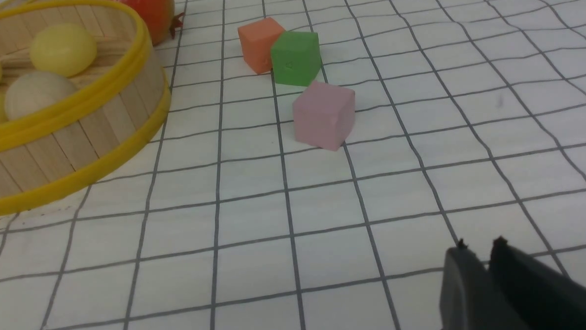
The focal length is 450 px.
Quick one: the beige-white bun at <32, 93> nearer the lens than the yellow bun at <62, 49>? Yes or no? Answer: Yes.
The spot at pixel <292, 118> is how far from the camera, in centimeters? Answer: It's 36.5cm away.
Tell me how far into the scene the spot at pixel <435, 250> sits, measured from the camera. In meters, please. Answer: It's 0.253m away.
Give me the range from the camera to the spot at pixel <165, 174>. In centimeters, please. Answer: Estimated at 33.4cm.
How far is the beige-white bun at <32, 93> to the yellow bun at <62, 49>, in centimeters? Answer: Around 8.9cm, point to point.
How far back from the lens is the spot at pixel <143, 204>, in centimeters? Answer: 31.3cm or so.
